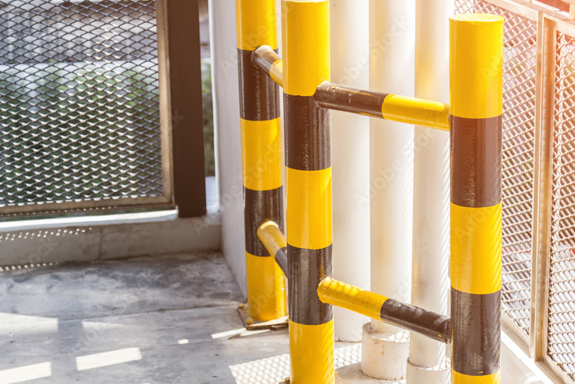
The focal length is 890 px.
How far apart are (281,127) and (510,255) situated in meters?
0.89

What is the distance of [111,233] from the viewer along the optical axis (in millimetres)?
3878

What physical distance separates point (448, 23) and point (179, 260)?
77.9 inches

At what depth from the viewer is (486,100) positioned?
195 centimetres

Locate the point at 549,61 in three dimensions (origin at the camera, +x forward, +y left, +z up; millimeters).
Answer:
(2236, -662, 329)

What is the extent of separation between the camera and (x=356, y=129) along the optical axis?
2.81 m

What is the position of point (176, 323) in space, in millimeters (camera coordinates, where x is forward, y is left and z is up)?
(3221, 399, -474)

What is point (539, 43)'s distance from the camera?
224 cm

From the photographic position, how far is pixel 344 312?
3.01m

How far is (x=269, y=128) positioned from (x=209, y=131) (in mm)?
3257

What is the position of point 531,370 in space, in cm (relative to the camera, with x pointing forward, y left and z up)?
(245, -67, -49)

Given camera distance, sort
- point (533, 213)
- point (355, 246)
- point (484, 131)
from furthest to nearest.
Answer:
point (355, 246) → point (533, 213) → point (484, 131)

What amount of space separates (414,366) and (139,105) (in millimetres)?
1879

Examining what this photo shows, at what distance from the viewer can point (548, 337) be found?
242 cm

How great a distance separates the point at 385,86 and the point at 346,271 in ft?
2.18

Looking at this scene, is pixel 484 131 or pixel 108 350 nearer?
pixel 484 131

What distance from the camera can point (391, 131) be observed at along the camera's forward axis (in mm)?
2603

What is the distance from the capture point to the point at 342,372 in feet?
9.20

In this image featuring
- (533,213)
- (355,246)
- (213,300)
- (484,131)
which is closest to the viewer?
(484,131)

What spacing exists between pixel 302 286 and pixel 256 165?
0.59 metres

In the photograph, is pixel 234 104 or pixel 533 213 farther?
pixel 234 104

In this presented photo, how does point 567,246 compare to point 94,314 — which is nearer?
point 567,246

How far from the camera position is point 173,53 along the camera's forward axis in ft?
12.4
